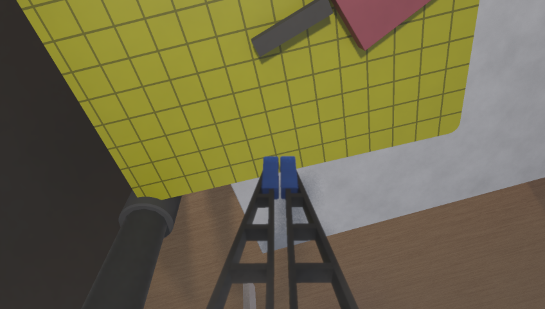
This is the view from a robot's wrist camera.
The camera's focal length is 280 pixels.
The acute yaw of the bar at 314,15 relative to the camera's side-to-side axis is 29°.
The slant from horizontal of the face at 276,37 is 0°.
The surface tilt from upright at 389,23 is 90°.
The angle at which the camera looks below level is 58°.
